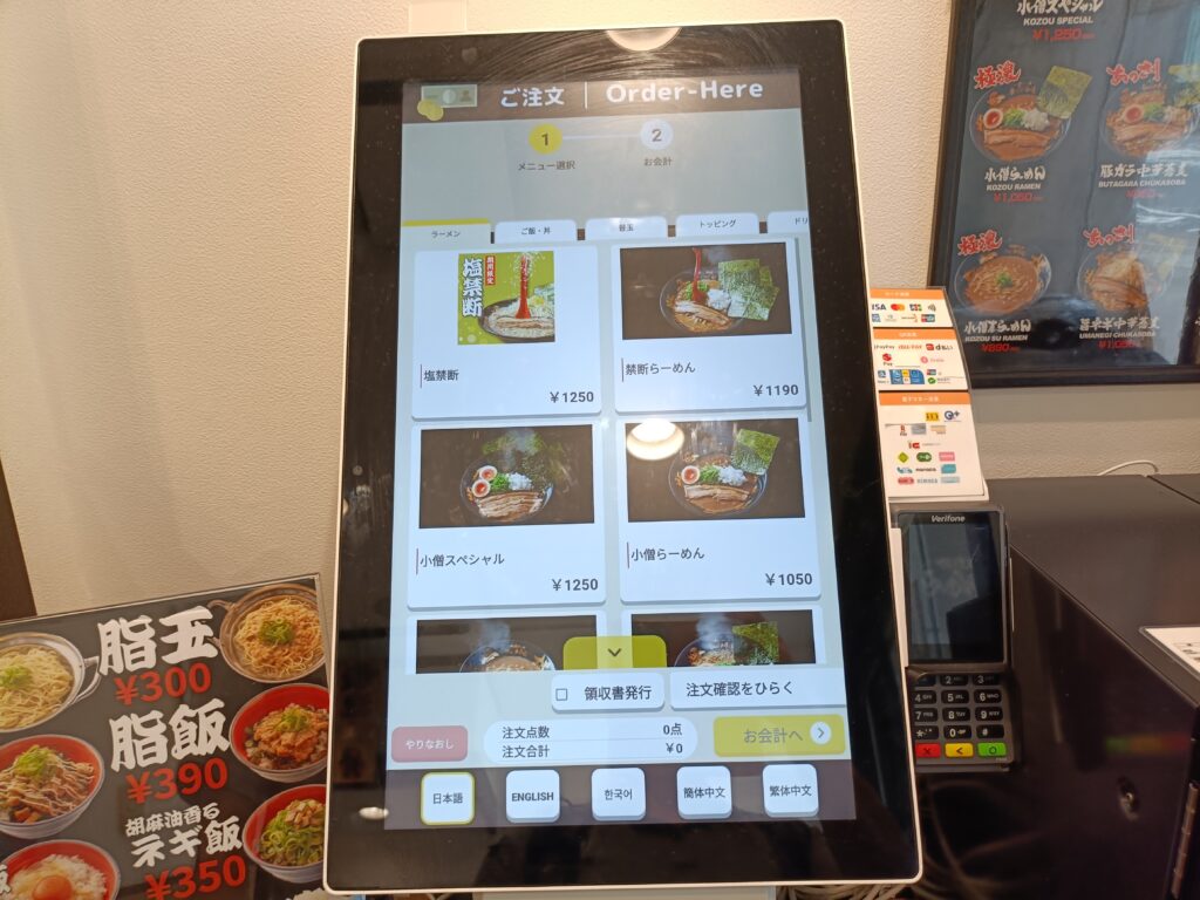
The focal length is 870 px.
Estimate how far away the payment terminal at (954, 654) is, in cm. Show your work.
Opposite edges: (946, 503), (968, 770)
True span ≈ 19.9 cm
Apparent span = √((968 - 946)² + (770 - 503)²) = 268 px
Depth = focal length · true span / apparent span = 870 · 19.9 / 268 = 64.6 cm
